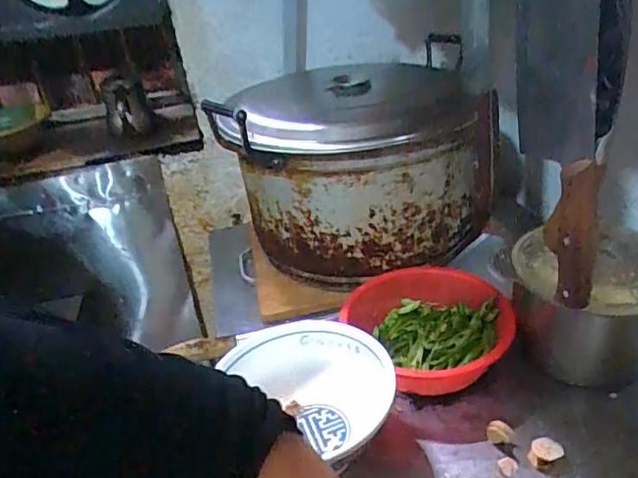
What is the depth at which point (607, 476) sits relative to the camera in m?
0.513

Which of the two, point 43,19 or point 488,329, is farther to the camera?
point 43,19

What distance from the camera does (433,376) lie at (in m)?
0.584

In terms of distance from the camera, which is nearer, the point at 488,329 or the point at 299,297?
the point at 488,329

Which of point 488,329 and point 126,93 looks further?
point 126,93

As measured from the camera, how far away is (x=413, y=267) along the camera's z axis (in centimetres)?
74.9

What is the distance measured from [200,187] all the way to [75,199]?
246 mm

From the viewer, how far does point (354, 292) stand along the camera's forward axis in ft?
2.483

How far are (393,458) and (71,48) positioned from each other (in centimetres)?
105.0

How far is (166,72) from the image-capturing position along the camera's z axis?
1199 mm

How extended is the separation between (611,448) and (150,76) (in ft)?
3.823

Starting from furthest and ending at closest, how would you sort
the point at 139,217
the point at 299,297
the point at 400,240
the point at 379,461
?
the point at 139,217, the point at 299,297, the point at 400,240, the point at 379,461

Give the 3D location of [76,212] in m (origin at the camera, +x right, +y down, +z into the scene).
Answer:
(-0.481, -0.053, 1.106)

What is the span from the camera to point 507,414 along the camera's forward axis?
1.907 feet

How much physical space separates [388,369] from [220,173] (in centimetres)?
60.4

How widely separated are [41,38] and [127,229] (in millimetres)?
459

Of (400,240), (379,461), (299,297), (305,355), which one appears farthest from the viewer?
(299,297)

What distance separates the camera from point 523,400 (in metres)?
0.587

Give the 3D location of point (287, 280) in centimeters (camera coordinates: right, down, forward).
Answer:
(-4.9, 6.6, 84.9)

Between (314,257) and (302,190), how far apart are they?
0.367 ft

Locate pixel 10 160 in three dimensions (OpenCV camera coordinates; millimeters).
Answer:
(-574, -147, 1045)

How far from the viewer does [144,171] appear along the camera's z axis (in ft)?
3.529

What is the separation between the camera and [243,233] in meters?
1.070
